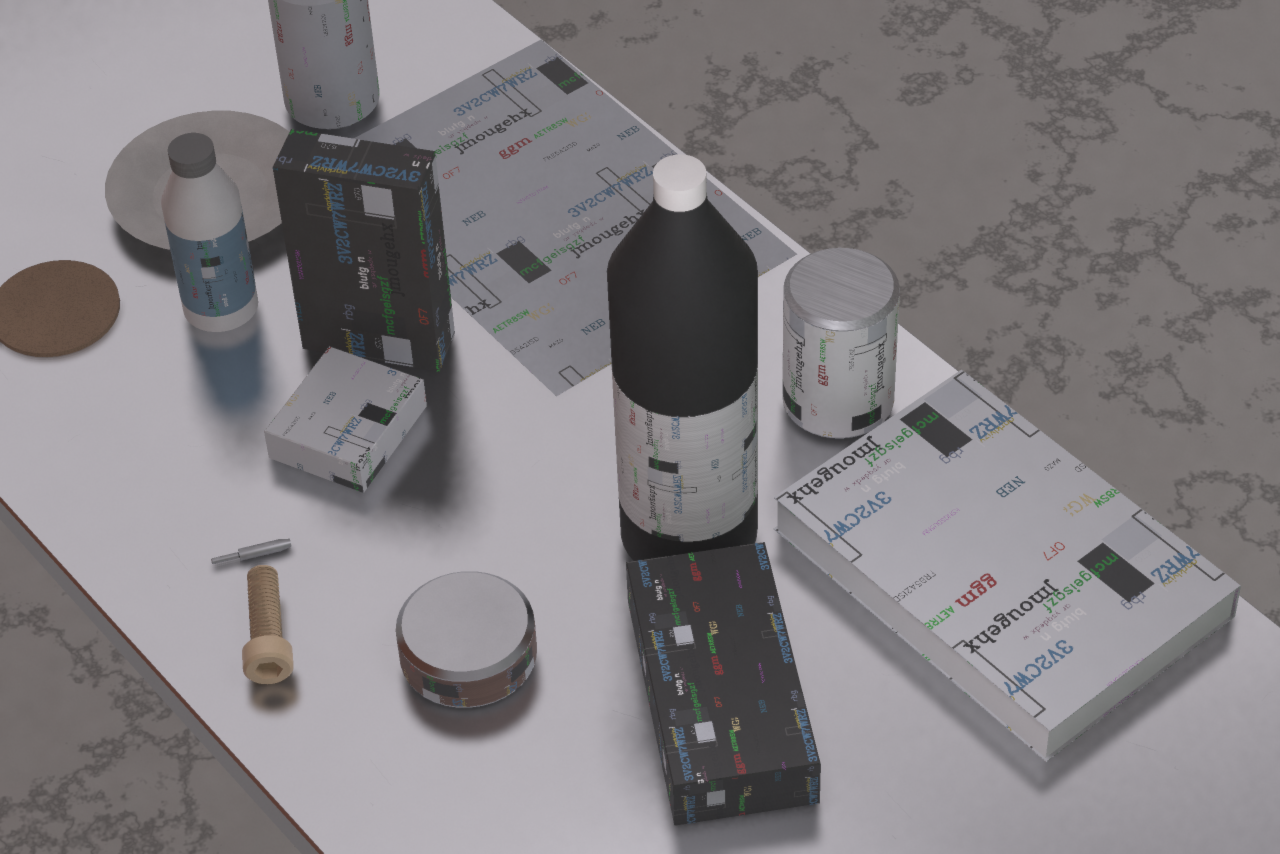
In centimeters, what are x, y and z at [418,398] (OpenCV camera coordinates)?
(-14.6, -1.9, 195.7)

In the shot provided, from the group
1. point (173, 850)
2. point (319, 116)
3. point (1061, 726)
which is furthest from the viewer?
point (173, 850)

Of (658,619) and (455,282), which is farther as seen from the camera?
(455,282)

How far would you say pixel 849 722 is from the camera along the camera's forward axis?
179.2 centimetres

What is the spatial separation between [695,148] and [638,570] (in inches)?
68.45

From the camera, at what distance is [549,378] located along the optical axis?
1.989m

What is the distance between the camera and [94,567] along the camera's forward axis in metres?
1.890

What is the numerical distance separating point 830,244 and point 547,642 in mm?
1617

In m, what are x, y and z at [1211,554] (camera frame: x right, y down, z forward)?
(0.592, 0.132, 3.074)

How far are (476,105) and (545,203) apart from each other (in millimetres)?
118

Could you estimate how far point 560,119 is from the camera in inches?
85.06

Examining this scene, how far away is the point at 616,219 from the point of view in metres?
2.089

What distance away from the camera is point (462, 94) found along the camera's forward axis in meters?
2.182

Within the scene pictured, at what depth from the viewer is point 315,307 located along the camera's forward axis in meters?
1.978

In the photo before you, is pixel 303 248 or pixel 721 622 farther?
pixel 303 248

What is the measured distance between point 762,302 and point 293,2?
1.278 ft

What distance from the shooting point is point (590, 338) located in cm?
201.2
